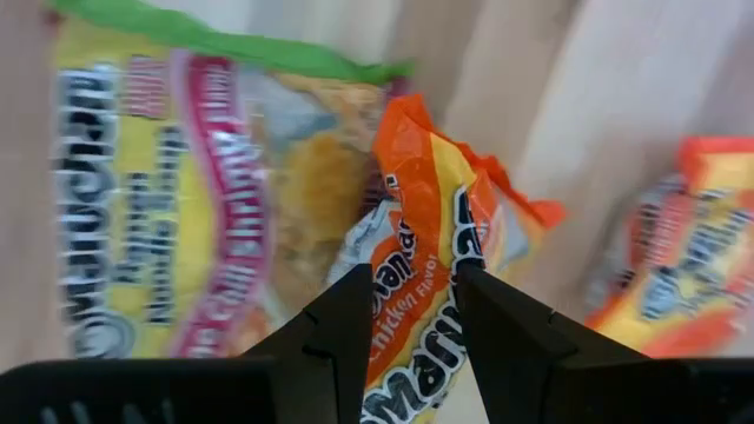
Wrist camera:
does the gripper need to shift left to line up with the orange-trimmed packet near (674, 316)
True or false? False
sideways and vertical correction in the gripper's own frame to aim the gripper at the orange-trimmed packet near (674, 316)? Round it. Right by 5 inches, then down by 2 inches
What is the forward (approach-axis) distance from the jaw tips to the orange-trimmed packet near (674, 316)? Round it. Approx. 2 inches
